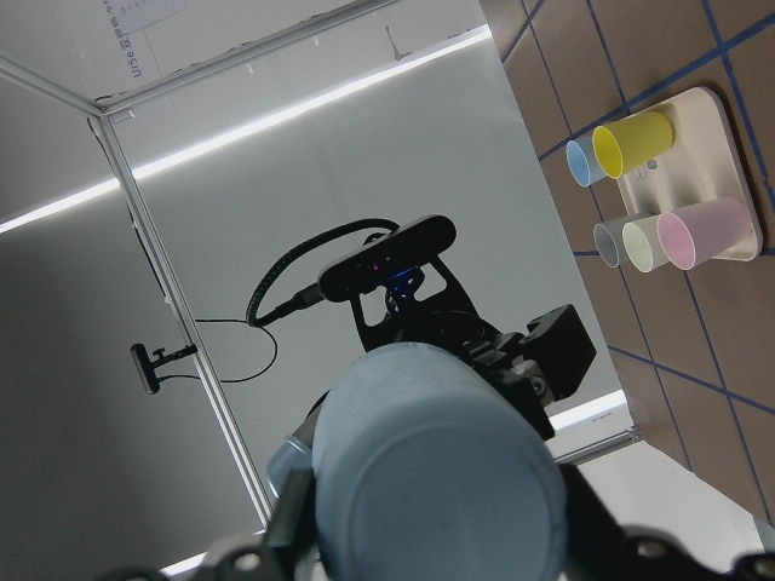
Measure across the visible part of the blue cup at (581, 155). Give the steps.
Actual size ~ 7.0 cm
Edges: (575, 141), (592, 182)
Size in the image = sqrt((592 - 575)**2 + (182 - 141)**2) = 44 px
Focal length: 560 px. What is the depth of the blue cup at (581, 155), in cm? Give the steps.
Depth = focal length * actual size / size in the image = 560 * 7.0 / 44 = 89.1 cm
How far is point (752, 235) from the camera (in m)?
0.66
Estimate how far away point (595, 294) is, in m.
1.29
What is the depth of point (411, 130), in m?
2.08
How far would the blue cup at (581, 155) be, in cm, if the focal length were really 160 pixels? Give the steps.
Depth = focal length * actual size / size in the image = 160 * 7.0 / 44 = 25.5 cm
